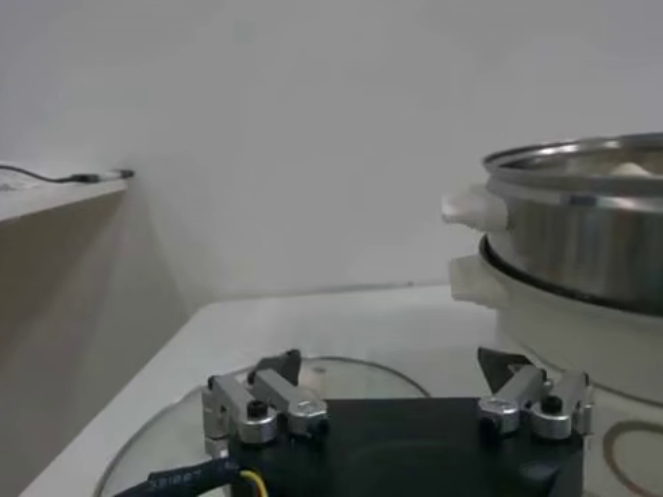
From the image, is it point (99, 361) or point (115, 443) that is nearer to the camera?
point (115, 443)

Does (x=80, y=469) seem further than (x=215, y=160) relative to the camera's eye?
No

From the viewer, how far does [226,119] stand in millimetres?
661

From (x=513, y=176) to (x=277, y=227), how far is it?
0.47 meters

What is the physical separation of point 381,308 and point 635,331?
41.6 centimetres

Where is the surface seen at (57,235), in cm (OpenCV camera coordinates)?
(-43.5, -2.0, 74.0)

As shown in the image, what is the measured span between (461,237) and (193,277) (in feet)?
1.41

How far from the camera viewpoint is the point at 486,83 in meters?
0.60

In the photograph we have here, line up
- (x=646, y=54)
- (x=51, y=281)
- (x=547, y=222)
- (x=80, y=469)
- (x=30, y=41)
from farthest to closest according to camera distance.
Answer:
1. (x=51, y=281)
2. (x=30, y=41)
3. (x=646, y=54)
4. (x=80, y=469)
5. (x=547, y=222)

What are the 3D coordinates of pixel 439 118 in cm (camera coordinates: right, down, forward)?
(15.5, -18.6, 62.7)

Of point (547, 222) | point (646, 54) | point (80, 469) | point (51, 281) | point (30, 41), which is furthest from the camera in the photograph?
point (51, 281)

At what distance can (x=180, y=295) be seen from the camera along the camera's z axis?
0.75m

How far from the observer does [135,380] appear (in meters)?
0.52

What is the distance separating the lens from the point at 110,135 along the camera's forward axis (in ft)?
2.25

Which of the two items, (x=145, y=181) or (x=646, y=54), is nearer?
(x=646, y=54)

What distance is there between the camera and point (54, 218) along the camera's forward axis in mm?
730

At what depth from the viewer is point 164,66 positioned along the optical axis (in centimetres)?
64.9

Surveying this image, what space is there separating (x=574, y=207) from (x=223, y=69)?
546 mm

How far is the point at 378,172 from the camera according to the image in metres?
0.66

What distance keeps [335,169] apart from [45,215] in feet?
1.52

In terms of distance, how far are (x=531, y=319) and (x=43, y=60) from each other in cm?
73.4

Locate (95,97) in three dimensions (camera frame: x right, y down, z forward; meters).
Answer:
(-0.342, -0.219, 0.672)

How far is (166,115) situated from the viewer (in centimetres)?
66.8
